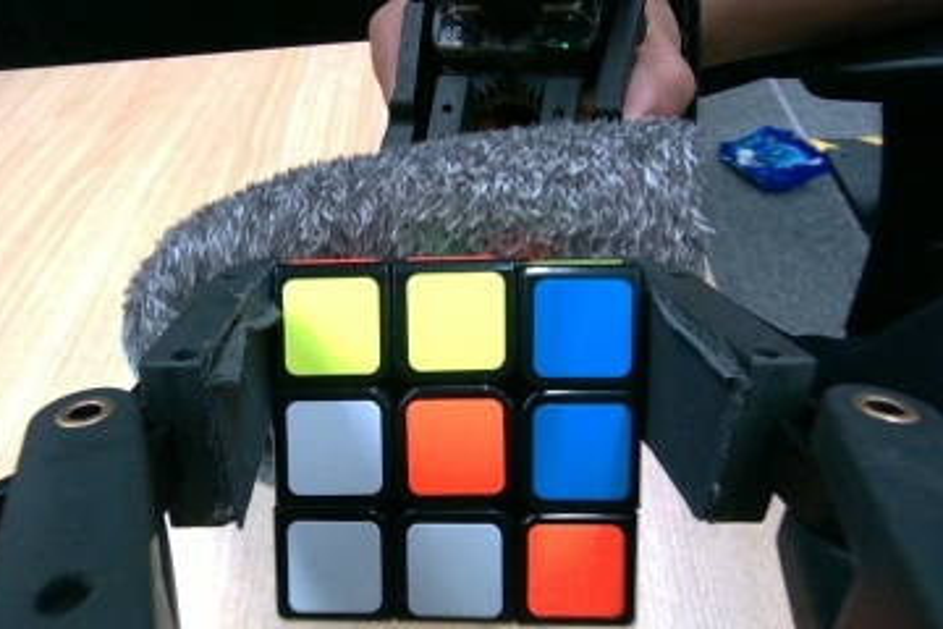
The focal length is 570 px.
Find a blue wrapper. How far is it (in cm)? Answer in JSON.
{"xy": [774, 155], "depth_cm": 135.9}
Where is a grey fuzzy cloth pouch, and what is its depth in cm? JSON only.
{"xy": [446, 197], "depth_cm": 12.3}
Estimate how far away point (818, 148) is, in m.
1.479
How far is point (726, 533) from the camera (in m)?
0.184
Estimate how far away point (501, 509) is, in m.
0.092
